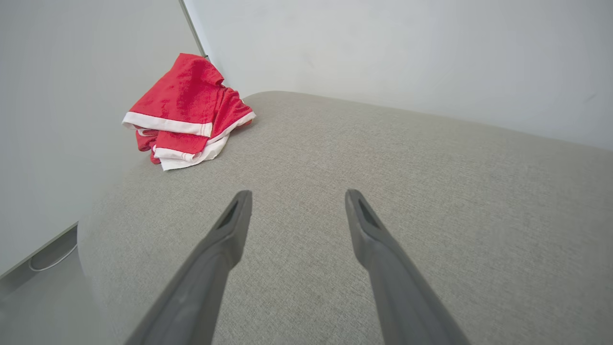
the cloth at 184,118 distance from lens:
38 cm
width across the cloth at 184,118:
17 cm
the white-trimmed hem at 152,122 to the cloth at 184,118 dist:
5 cm
